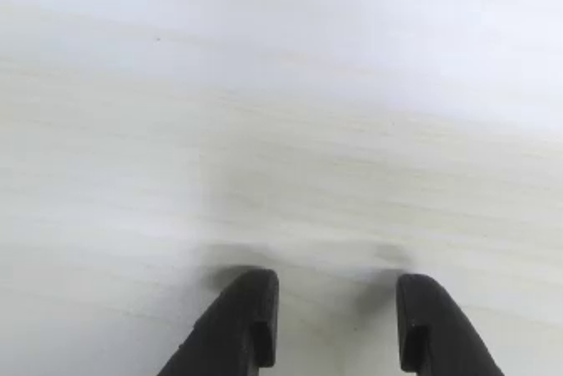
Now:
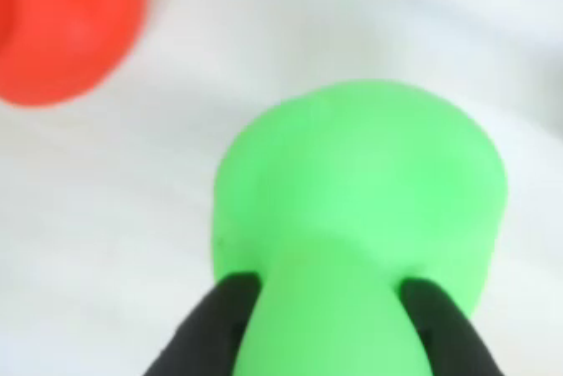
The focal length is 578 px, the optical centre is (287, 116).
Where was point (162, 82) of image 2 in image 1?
out of view
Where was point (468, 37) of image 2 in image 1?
out of view
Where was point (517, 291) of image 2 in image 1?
out of view
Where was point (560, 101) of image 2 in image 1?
out of view
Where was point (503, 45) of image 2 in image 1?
out of view
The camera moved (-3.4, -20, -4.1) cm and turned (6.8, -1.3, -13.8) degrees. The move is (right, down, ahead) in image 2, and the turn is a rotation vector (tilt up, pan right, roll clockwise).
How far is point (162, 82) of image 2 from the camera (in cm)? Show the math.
Match in image 1: out of view, so can't triangulate
Estimated depth ≈ 18.4 cm
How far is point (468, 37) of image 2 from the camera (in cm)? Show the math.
Match in image 1: out of view, so can't triangulate
Estimated depth ≈ 18.2 cm
